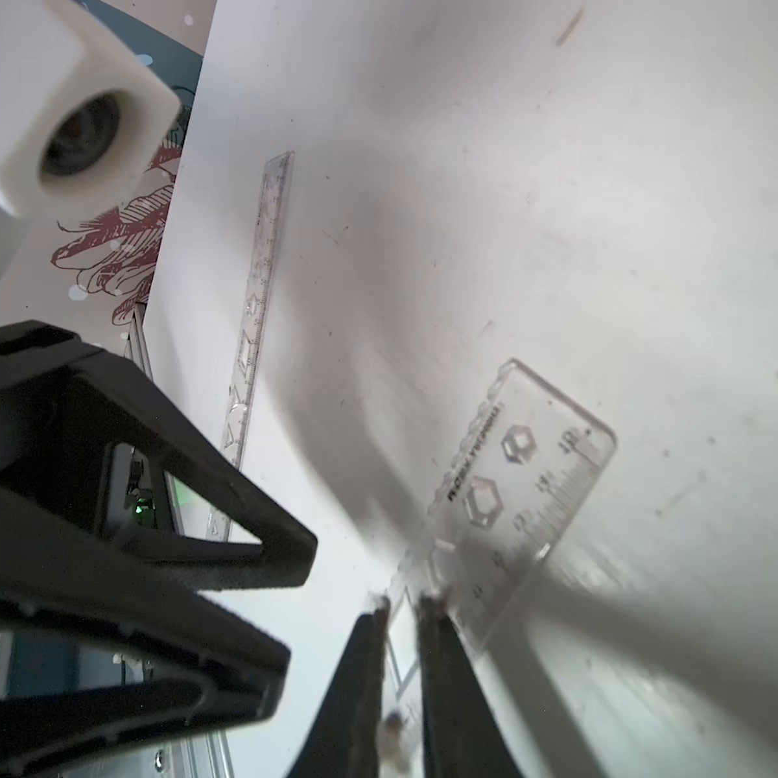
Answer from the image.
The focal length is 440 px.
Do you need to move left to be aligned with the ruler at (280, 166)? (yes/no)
Yes.
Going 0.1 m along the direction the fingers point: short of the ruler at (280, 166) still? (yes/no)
Yes.
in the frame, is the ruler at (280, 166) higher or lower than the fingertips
Higher.
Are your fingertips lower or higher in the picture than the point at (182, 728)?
Higher.
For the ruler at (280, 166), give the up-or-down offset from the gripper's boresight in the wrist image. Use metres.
Up 0.081 m.
